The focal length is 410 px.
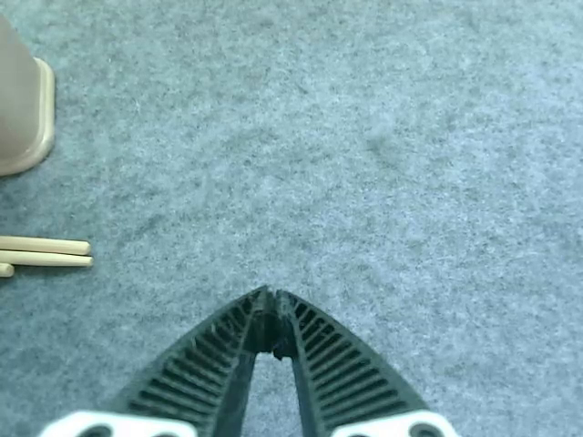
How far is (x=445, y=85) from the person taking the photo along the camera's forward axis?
0.223 meters

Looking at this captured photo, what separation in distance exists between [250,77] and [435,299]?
147mm

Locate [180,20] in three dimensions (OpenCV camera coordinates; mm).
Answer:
(-71, -116, 241)

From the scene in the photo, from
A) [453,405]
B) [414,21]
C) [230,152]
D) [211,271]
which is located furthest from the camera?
[414,21]

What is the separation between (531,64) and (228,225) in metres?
0.191

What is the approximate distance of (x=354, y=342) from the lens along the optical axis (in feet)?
0.319

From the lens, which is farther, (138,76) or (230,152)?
(138,76)

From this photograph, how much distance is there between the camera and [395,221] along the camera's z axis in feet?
0.610

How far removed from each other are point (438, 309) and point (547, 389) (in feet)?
0.159

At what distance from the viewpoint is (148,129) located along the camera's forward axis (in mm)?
205

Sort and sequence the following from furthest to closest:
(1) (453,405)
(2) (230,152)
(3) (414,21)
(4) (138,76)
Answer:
(3) (414,21), (4) (138,76), (2) (230,152), (1) (453,405)

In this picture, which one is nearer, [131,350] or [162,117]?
[131,350]

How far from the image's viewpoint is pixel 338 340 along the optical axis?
0.100 metres

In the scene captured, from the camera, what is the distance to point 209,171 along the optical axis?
0.641 ft

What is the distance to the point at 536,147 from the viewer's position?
0.674ft

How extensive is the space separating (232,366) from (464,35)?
0.232 metres

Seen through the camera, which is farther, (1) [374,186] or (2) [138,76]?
(2) [138,76]

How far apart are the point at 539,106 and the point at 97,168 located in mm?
226

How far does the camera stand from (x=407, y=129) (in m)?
0.209

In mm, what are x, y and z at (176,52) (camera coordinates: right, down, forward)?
(-70, -93, 229)

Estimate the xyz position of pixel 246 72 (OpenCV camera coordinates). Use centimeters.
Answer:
(-3.0, -8.0, 22.3)

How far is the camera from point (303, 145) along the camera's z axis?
0.664 feet

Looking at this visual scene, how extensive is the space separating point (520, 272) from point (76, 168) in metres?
0.207
